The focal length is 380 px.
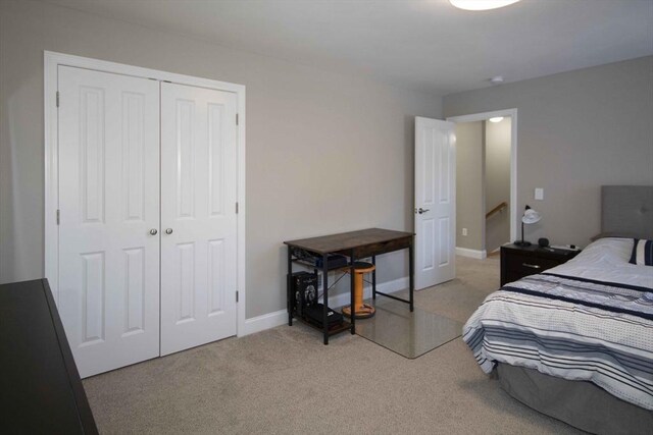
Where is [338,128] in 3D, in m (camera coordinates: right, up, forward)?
(0.12, 0.89, 3.85)

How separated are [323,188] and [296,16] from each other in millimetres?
1626

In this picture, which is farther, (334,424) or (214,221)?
(214,221)

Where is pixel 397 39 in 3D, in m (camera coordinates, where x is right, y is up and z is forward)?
(0.54, 1.37, 2.94)

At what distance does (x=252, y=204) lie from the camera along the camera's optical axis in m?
3.26

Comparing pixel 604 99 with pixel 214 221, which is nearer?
pixel 214 221

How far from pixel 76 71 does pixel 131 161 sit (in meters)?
0.63

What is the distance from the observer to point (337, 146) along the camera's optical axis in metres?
3.85

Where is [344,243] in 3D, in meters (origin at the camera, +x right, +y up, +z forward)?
(0.15, -0.23, 3.29)

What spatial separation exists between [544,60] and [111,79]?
3.59 meters

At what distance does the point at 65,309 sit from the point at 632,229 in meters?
4.55

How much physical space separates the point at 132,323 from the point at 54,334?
62.4 inches

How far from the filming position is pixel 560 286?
239 centimetres

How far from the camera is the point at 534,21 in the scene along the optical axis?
2.65 meters

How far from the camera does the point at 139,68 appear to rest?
8.71 feet

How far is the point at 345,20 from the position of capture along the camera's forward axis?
259 centimetres

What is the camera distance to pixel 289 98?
3.45 m

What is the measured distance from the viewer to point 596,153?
3.73 metres

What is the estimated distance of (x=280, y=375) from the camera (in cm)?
260

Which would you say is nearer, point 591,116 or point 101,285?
point 101,285

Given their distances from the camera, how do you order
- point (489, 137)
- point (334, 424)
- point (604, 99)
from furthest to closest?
point (489, 137) → point (604, 99) → point (334, 424)

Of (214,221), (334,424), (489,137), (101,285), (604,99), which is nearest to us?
(334,424)

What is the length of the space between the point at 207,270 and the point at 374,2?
226 centimetres
